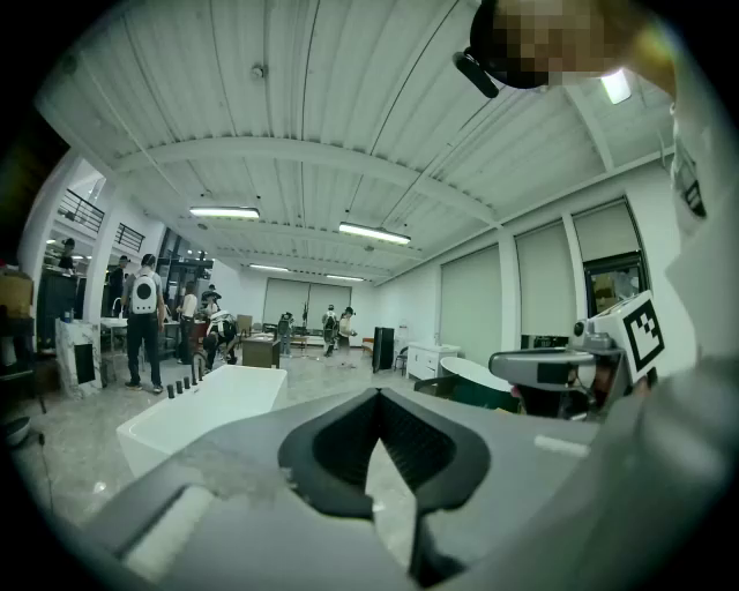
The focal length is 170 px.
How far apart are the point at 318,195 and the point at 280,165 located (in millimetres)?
683

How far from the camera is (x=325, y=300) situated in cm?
537.2

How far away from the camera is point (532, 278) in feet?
6.11

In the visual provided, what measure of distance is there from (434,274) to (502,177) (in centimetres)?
238.2

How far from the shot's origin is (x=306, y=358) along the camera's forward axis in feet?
14.99

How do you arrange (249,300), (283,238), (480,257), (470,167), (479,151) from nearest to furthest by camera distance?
(479,151) → (470,167) → (480,257) → (283,238) → (249,300)

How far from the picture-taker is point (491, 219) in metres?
2.07

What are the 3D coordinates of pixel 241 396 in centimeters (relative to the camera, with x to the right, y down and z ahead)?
(-142.7, 107.2, 146.8)

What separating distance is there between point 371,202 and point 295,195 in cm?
112.0

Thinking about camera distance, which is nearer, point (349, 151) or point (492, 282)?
point (349, 151)

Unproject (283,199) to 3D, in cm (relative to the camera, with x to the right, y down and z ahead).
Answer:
(-135.5, -148.7, 223.9)

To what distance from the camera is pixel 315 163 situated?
4.686 feet

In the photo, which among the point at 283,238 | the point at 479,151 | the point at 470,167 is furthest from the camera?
the point at 283,238

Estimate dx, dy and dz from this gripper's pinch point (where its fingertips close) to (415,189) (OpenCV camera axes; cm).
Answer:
(45.8, -127.4, 164.1)

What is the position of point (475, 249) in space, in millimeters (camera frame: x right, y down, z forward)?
(1766, -838, 2730)

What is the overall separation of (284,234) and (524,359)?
12.112 ft

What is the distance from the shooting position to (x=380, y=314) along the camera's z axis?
19.665 ft

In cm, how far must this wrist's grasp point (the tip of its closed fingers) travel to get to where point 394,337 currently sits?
444.4

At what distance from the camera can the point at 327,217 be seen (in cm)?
279.0

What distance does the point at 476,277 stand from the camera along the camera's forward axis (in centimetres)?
280.1

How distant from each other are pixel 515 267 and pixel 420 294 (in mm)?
2300

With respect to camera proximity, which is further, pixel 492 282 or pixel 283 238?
pixel 283 238

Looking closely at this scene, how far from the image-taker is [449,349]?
2726mm

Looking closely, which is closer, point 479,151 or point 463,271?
point 479,151

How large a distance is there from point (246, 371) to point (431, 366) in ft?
8.80

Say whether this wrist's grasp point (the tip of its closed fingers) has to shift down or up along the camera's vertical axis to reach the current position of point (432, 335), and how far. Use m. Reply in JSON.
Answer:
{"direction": "down", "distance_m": 0.745}

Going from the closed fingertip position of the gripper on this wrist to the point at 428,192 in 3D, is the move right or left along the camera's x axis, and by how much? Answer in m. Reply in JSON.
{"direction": "right", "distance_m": 0.625}
